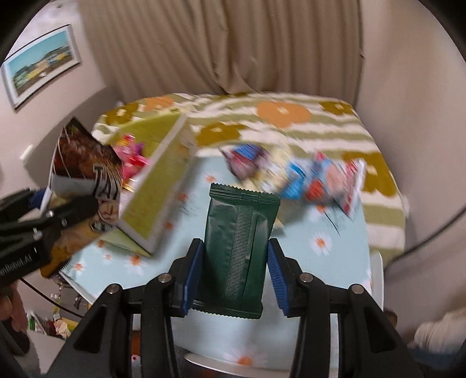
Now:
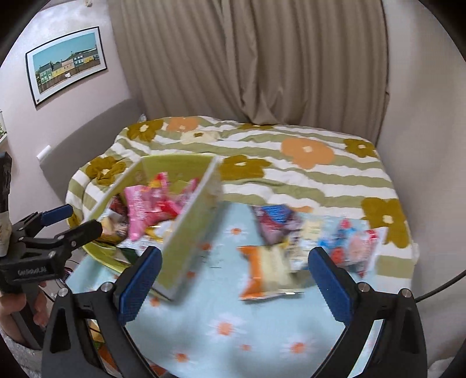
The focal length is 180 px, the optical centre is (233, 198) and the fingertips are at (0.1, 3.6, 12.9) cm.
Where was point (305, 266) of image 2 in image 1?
[276, 189]
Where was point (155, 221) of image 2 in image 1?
[127, 175]
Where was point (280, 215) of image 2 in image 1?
[251, 153]
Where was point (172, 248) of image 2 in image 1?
[145, 195]
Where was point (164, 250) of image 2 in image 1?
[135, 197]
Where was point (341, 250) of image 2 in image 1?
[319, 181]
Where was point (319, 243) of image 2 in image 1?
[291, 167]
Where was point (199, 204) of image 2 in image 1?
[170, 152]
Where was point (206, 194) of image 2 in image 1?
[177, 144]
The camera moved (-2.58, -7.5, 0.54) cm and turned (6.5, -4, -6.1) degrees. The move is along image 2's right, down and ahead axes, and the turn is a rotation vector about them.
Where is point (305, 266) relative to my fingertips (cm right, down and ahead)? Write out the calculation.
Match in image 1: (276, 189)
Lens distortion: too large to triangulate
Estimated depth: about 22.8 cm
Right of the camera: about 10.2 cm
Down from the camera: about 9.6 cm
Offset = (right, down, depth) - fingertips = (10.2, 9.6, 22.8) - (0.1, 3.6, 12.9) = (10.1, 6.0, 9.9) cm
Between the fingers? no
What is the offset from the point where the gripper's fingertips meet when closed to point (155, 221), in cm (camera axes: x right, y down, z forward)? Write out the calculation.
Match in image 1: (127, 175)
Lens distortion: too large to triangulate
Estimated depth: about 32.6 cm
Right of the camera: about -15.4 cm
Down from the camera: about 4.5 cm
Offset = (right, down, depth) - fingertips = (-15.4, 4.5, 32.6) - (0.1, 3.6, 12.9) = (-15.5, 0.9, 19.7) cm
Between the fingers? no
